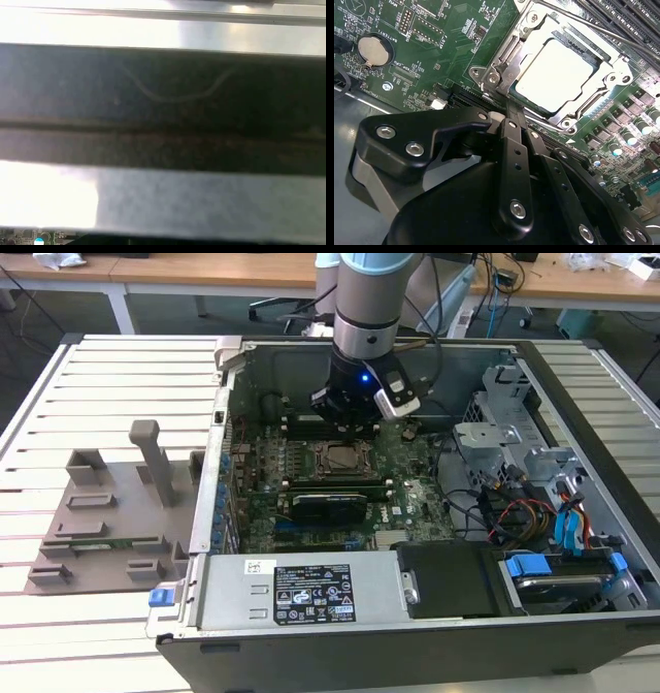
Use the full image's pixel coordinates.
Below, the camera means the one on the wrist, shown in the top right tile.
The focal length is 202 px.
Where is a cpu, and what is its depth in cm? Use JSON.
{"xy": [557, 73], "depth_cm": 13.9}
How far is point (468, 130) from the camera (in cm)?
10.3
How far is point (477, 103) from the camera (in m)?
0.157
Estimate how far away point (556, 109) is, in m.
0.156
